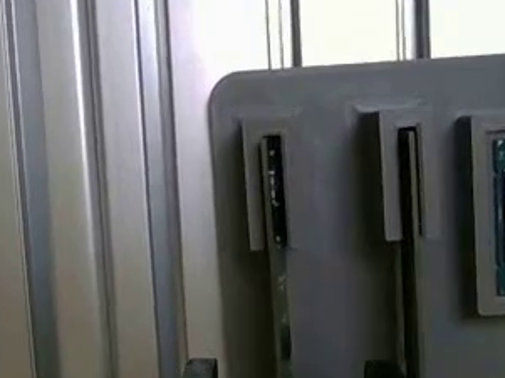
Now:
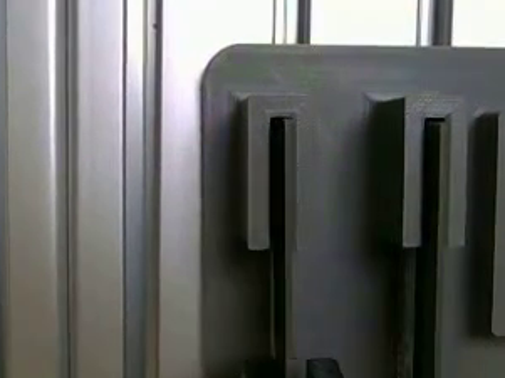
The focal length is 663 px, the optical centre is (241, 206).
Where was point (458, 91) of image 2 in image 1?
[431, 100]
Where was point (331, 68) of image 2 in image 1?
[319, 86]
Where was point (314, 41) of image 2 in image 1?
[304, 62]
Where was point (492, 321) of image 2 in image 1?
[478, 303]
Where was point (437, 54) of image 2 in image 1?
[413, 67]
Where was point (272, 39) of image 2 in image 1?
[268, 62]
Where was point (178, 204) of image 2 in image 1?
[195, 213]
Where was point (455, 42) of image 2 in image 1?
[434, 53]
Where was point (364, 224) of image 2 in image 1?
[359, 221]
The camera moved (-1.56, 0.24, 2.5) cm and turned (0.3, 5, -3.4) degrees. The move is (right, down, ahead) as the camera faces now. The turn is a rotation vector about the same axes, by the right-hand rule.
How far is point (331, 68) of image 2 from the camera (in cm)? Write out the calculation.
In image 1: (319, 86)
Lens distortion: small
With the camera's turn undone = (319, 86) rotated by (-0.3, -5, 3.4) degrees = (268, 93)
Parallax in x = 268 - 331 = -63 px
Pixels from centre = 268 - 241 = 27 px
Depth = (focal length * move right - pixels from centre * move ahead) / parallax = (663 * (-1.56) - 27 * 2.5) / (-63) = (-1034.28 - 67.5) / (-63) = -1101.78 / (-63) = 17.5 cm
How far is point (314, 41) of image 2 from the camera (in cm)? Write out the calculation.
In image 1: (304, 62)
Lens distortion: small
With the camera's turn undone = (304, 62) rotated by (-0.3, -5, 3.4) degrees = (254, 69)
Parallax in x = 254 - 314 = -60 px
Pixels from centre = 254 - 241 = 13 px
Depth = (focal length * move right - pixels from centre * move ahead) / parallax = (663 * (-1.56) - 13 * 2.5) / (-60) = (-1034.28 - 32.5) / (-60) = -1066.78 / (-60) = 17.8 cm
